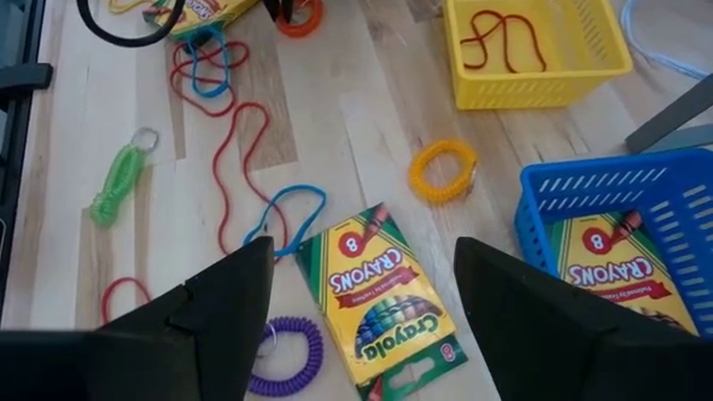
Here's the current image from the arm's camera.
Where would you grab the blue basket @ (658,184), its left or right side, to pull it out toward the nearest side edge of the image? right
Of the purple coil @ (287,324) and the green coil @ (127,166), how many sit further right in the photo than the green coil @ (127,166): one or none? one
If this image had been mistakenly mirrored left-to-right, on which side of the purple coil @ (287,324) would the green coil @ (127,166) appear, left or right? right
